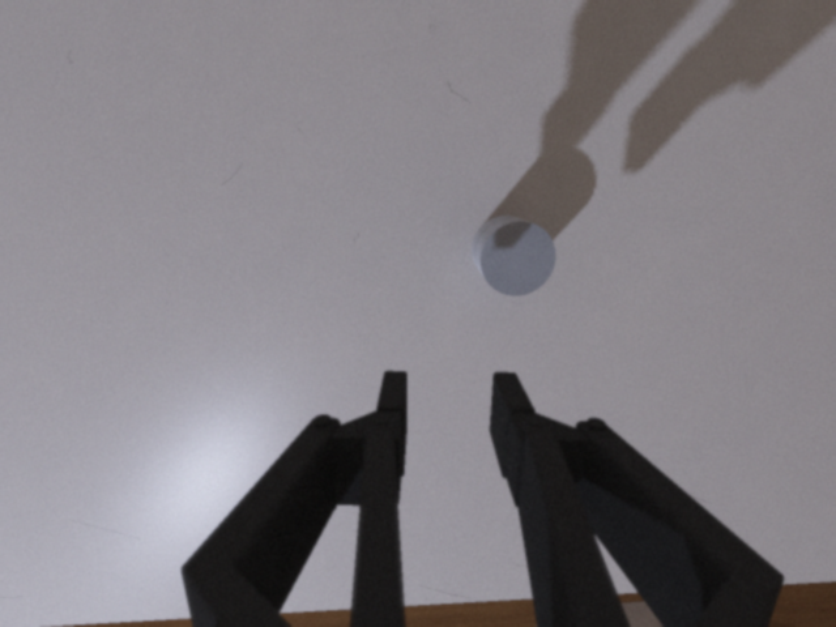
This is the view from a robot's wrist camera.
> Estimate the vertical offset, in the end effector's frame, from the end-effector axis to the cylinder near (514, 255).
up 0.043 metres
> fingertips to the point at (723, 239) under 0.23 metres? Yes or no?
yes
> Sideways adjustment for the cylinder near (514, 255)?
right 0.031 metres
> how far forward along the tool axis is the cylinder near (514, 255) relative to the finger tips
0.054 metres
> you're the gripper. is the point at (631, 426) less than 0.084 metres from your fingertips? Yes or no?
no
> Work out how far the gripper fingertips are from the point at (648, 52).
0.180 metres
